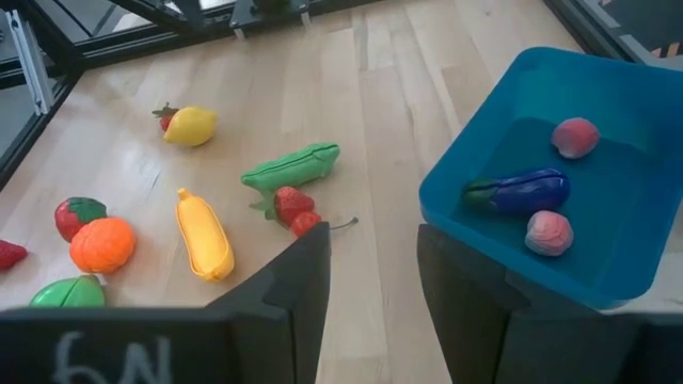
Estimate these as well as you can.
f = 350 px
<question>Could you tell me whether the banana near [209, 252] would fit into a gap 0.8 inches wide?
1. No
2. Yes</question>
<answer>1.</answer>
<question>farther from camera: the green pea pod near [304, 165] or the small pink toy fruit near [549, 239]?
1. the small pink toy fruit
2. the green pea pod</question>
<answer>2.</answer>
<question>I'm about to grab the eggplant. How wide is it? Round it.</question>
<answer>1 inch</answer>
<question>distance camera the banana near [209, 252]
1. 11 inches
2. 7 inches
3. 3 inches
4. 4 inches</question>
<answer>1.</answer>
